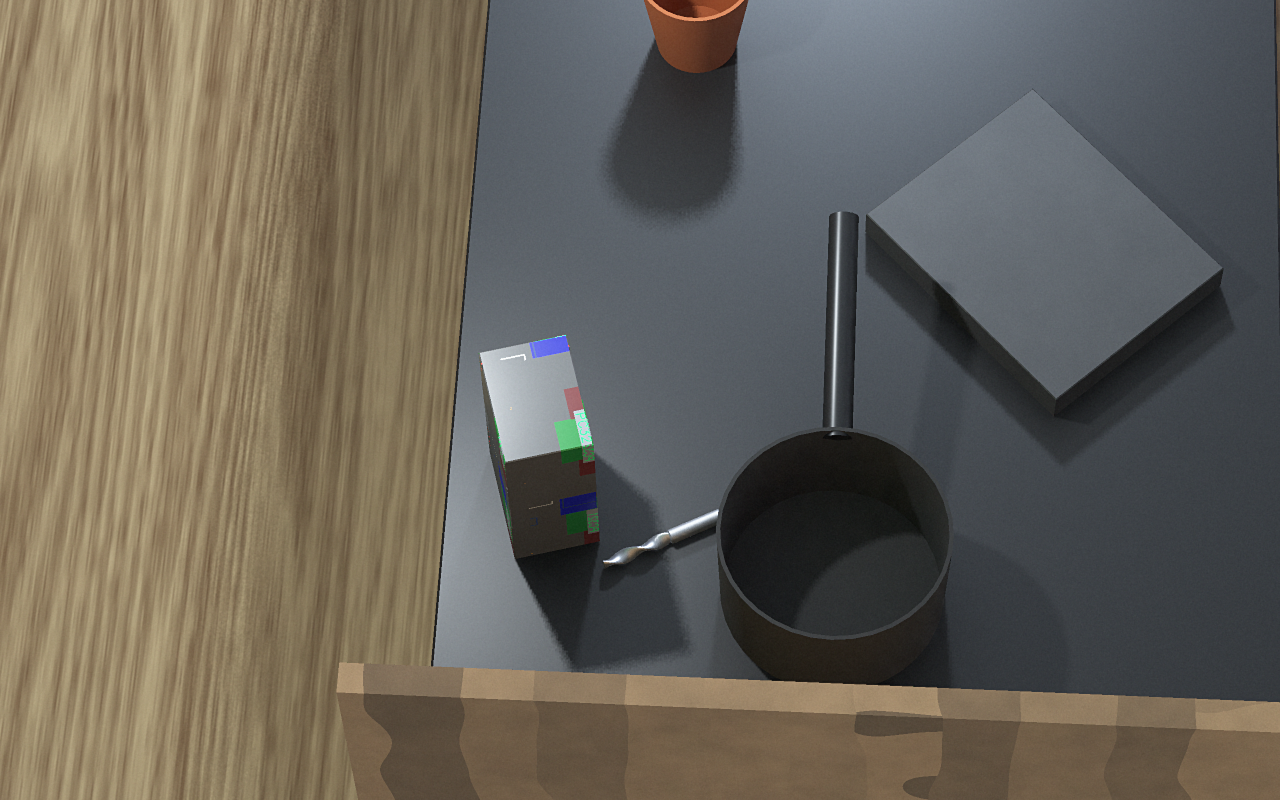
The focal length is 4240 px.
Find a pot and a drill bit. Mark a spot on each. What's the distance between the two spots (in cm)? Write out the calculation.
Pot: pixel (834, 530), depth: about 313.0 cm
Drill bit: pixel (665, 538), depth: about 312.5 cm
Offset in the image plane: about 12.5 cm
Depth offset = 313.0 - 312.5 = 0.5 cm
Straight-line distance = sqrt(offset in the image plane^2 + depth offset^2) = sqrt(12.5^2 + 0.5^2) = 12.5 cm
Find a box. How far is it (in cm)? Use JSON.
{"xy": [540, 446], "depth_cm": 299.7}
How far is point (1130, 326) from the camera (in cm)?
318.0
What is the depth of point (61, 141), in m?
4.20
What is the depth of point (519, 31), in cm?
334.8
